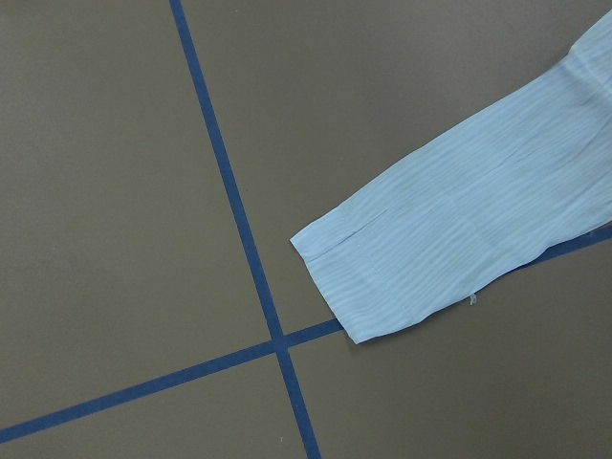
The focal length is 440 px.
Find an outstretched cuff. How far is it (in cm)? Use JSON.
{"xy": [402, 276], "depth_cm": 35.5}
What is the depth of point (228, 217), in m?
0.371
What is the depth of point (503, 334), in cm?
34.7
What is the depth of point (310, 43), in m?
0.398
